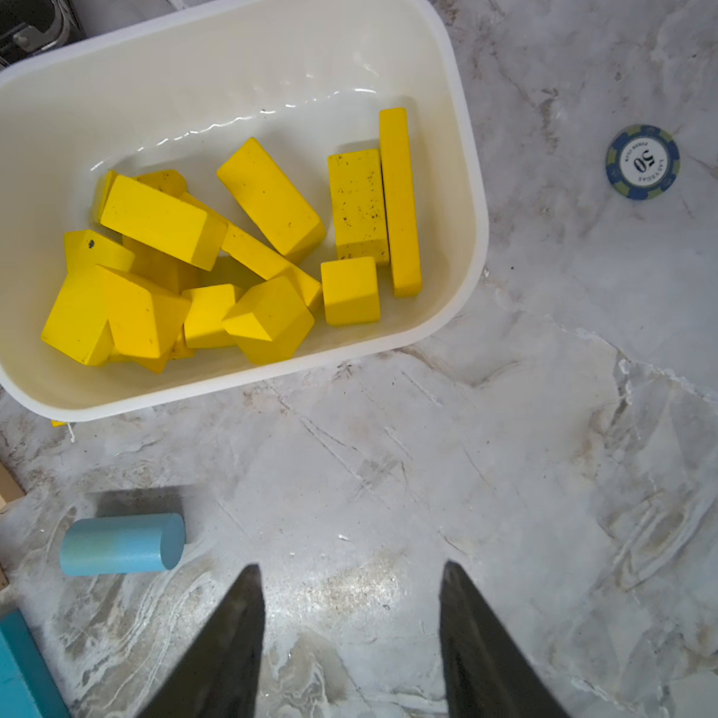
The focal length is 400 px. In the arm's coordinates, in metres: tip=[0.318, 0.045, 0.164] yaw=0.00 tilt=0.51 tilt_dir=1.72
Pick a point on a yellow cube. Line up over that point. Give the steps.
Yellow cube: at (267, 322)
Where the gripper would land: (375, 458)
Error right in the image: about -0.051 m
Error up in the image: about 0.071 m
Image right, in the arm's axes = (cos(yaw), sin(yaw)) = (cos(0.00), sin(0.00)) = (1.000, 0.000)
Image up, in the arm's axes = (-sin(yaw), cos(yaw)) = (0.000, 1.000)
Move = error right * image right + error up * image up = -0.051 * (1.000, 0.000) + 0.071 * (0.000, 1.000) = (-0.051, 0.071) m
Goal = tip + move = (0.318, 0.045) + (-0.051, 0.071) = (0.267, 0.116) m
Length of the move = sqrt((-0.051)^2 + 0.071^2) = 0.087 m
Lined up before moving (within 0.02 m)? 0.087 >= 0.02, so no
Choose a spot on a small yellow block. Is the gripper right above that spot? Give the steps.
Small yellow block: at (251, 175)
Where the gripper would land: (375, 458)
Error right in the image: about -0.066 m
Error up in the image: about 0.148 m
Image right, in the arm's axes = (cos(yaw), sin(yaw)) = (cos(0.00), sin(0.00)) = (1.000, 0.000)
Image up, in the arm's axes = (-sin(yaw), cos(yaw)) = (0.000, 1.000)
Move = error right * image right + error up * image up = -0.066 * (1.000, 0.000) + 0.148 * (0.000, 1.000) = (-0.066, 0.148) m
Goal = tip + move = (0.318, 0.045) + (-0.066, 0.148) = (0.252, 0.193) m
Length of the move = sqrt((-0.066)^2 + 0.148^2) = 0.162 m
Lined up (within 0.02 m)? 0.162 >= 0.02, so no
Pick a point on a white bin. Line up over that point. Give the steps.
White bin: at (155, 96)
Where the gripper would land: (375, 458)
Error right in the image: about -0.118 m
Error up in the image: about 0.188 m
Image right, in the arm's axes = (cos(yaw), sin(yaw)) = (cos(0.00), sin(0.00)) = (1.000, 0.000)
Image up, in the arm's axes = (-sin(yaw), cos(yaw)) = (0.000, 1.000)
Move = error right * image right + error up * image up = -0.118 * (1.000, 0.000) + 0.188 * (0.000, 1.000) = (-0.118, 0.188) m
Goal = tip + move = (0.318, 0.045) + (-0.118, 0.188) = (0.200, 0.233) m
Length of the move = sqrt((-0.118)^2 + 0.188^2) = 0.222 m
Lined up before moving (within 0.02 m)? 0.222 >= 0.02, so no
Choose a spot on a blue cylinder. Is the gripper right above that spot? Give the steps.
Blue cylinder: at (116, 544)
Where the gripper would land: (375, 458)
Error right in the image: about -0.145 m
Error up in the image: about -0.043 m
Image right, in the arm's axes = (cos(yaw), sin(yaw)) = (cos(0.00), sin(0.00)) = (1.000, 0.000)
Image up, in the arm's axes = (-sin(yaw), cos(yaw)) = (0.000, 1.000)
Move = error right * image right + error up * image up = -0.145 * (1.000, 0.000) + (-0.043) * (0.000, 1.000) = (-0.145, -0.043) m
Goal = tip + move = (0.318, 0.045) + (-0.145, -0.043) = (0.173, 0.002) m
Length of the move = sqrt((-0.145)^2 + (-0.043)^2) = 0.151 m
Lined up (within 0.02 m)? 0.151 >= 0.02, so no
